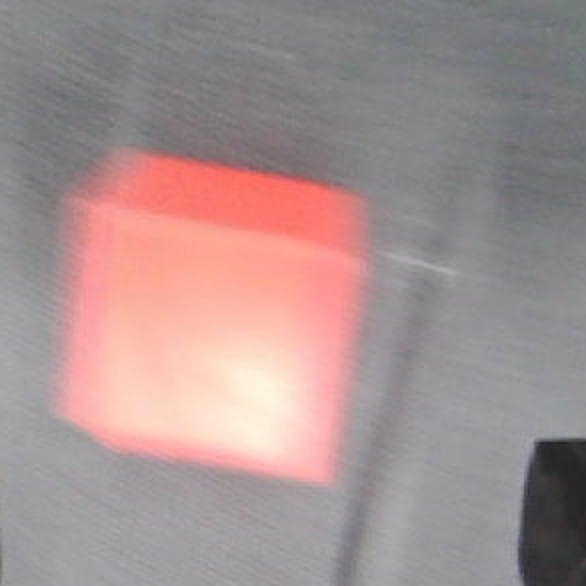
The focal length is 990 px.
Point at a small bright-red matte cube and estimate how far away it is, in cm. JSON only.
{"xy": [215, 283], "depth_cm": 12.7}
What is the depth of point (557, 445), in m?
0.111
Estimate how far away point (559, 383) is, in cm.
16.6
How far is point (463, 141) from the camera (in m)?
0.155
